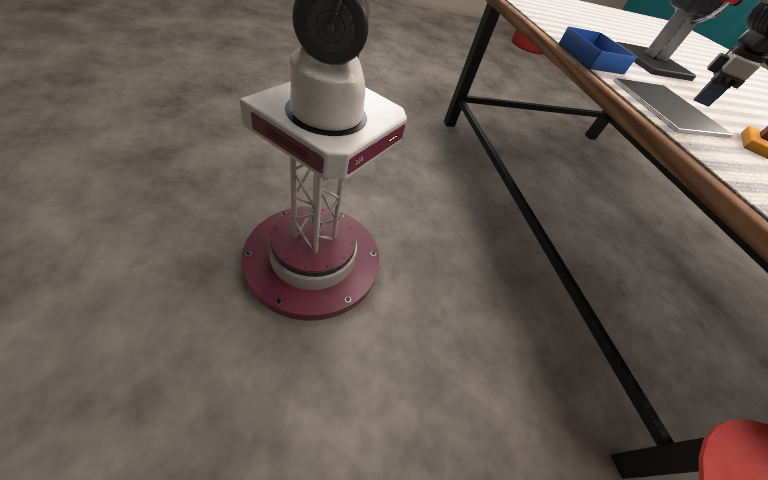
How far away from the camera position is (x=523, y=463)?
1056 millimetres

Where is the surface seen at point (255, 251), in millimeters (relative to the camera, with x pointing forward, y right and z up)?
(1311, -519, -46)

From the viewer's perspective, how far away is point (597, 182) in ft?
7.43

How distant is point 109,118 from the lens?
1.70m

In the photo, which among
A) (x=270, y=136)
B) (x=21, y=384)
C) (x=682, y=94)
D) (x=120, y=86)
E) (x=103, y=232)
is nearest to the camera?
(x=270, y=136)

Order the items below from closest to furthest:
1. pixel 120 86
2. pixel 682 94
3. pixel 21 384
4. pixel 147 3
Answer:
pixel 21 384, pixel 682 94, pixel 120 86, pixel 147 3

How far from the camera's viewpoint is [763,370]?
1496 mm

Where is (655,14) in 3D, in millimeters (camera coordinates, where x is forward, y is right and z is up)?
(3379, 2826, 2347)

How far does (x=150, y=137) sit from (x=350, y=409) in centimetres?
165.8

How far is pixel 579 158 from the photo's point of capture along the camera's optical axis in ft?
7.99

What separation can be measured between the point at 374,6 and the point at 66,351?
13.914 feet

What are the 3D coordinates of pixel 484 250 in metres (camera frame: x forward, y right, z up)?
(1.632, 0.505, -0.053)

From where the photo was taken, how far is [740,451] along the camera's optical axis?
0.66m

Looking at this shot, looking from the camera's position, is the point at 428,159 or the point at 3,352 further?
the point at 428,159

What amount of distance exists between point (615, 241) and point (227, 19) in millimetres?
3396

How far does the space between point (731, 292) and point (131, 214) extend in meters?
3.05

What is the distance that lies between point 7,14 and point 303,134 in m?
2.94

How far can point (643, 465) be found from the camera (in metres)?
1.01

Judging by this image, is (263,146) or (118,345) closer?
(118,345)

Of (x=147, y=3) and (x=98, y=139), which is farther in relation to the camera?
(x=147, y=3)

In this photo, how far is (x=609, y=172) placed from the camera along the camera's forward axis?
7.841 feet

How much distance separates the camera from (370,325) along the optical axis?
125.6 centimetres

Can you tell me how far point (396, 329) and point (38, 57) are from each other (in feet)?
8.56
